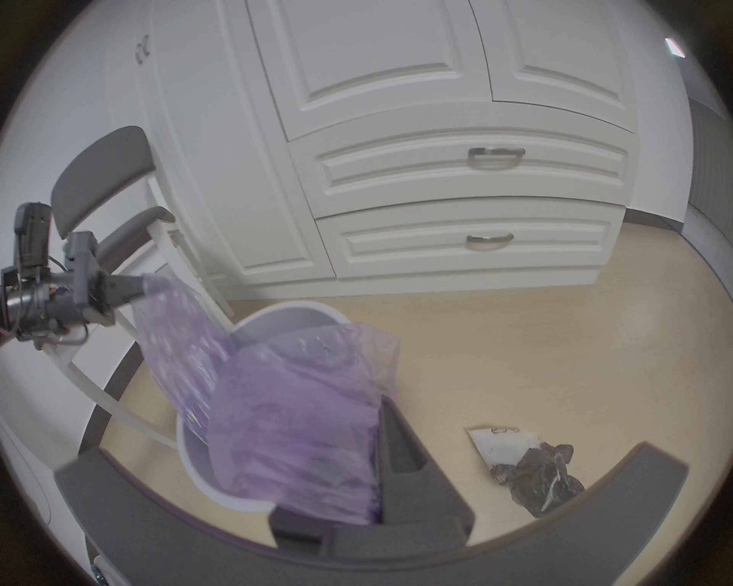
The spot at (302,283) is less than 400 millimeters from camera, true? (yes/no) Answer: no
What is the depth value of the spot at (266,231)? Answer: I'd estimate 496 millimeters.
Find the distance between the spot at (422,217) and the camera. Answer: About 399 millimeters.
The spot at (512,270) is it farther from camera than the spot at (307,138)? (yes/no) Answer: yes
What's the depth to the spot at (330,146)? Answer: 329 millimeters, roughly.
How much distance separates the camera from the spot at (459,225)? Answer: Roughly 396 millimeters from the viewpoint.
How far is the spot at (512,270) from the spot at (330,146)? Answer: They're about 516 millimeters apart.
